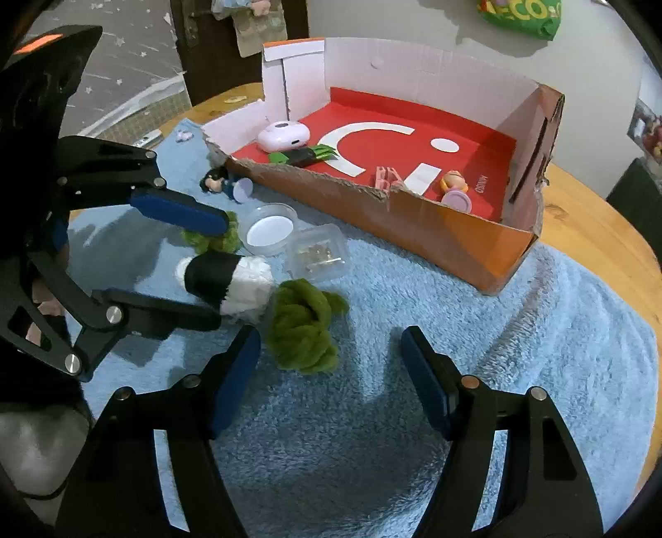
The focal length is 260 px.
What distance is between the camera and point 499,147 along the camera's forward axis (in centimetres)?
21.9

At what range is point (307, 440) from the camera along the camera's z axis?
0.095m

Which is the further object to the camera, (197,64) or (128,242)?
(197,64)

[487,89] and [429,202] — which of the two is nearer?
[429,202]

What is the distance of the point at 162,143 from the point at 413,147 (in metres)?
0.369

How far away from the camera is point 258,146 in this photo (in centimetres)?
22.6

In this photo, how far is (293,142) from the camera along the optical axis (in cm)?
22.0

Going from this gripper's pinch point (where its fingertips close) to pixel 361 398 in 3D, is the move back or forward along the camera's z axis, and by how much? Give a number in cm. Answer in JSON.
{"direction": "back", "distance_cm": 2.3}

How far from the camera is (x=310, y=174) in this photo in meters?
0.126

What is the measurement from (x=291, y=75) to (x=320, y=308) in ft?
0.930

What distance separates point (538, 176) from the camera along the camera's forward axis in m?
0.120

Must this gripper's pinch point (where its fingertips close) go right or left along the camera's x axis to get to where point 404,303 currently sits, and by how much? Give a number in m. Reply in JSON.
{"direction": "right", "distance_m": 0.040}

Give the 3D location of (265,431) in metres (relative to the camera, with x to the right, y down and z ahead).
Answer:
(-0.029, 0.077, 0.097)

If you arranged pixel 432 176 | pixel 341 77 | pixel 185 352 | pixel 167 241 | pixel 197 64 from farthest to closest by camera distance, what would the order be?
pixel 197 64 > pixel 341 77 > pixel 432 176 > pixel 167 241 > pixel 185 352

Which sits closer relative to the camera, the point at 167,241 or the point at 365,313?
the point at 365,313

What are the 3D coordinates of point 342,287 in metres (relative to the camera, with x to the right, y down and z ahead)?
(0.008, 0.013, 0.144)

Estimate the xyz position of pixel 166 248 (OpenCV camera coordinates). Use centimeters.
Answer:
(-12.8, -1.2, 17.3)

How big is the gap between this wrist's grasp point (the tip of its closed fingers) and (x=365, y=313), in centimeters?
2.1

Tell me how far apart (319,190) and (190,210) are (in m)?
0.075

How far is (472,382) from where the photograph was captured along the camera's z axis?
0.069 m

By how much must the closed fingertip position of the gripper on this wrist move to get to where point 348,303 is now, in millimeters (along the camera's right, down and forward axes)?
(10, -15, 9)

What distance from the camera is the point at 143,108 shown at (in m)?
0.663

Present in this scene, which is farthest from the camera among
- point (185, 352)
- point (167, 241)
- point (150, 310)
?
point (167, 241)

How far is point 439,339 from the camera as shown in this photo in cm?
12.1

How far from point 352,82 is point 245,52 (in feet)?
3.569

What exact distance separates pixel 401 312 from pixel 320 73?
32.6cm

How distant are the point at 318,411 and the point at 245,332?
4.9 cm
